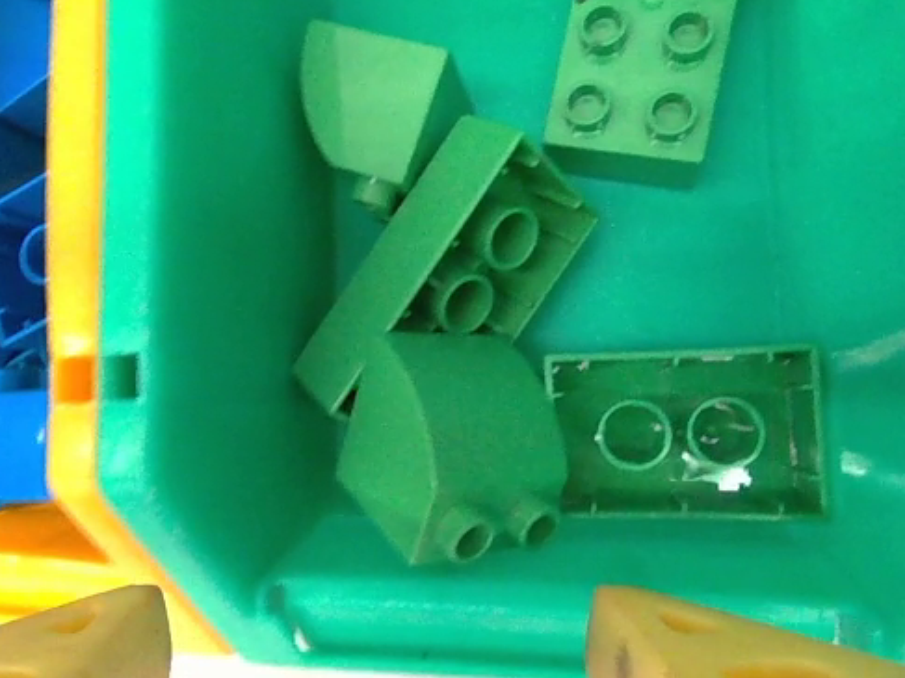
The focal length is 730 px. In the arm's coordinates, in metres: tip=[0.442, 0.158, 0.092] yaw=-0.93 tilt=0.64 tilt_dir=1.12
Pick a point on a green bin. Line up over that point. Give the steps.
Green bin: at (179, 266)
Where the gripper would land: (440, 574)
Error right in the picture ≈ -0.033 m
Error up in the picture ≈ 0.050 m
Picture right, in the arm's axes = (cos(yaw), sin(yaw)) = (cos(-0.93), sin(-0.93)) = (0.598, -0.802)
Picture up, in the arm's axes = (-sin(yaw), cos(yaw)) = (0.802, 0.598)
Move = error right * picture right + error up * picture up = -0.033 * (0.598, -0.802) + 0.050 * (0.802, 0.598) = (0.020, 0.056) m
New position = tip + move = (0.442, 0.158) + (0.020, 0.056) = (0.462, 0.214) m
Distance to move = sqrt(0.020^2 + 0.056^2) = 0.059 m
Lined up to begin with (within 0.02 m)? 0.059 >= 0.02, so no
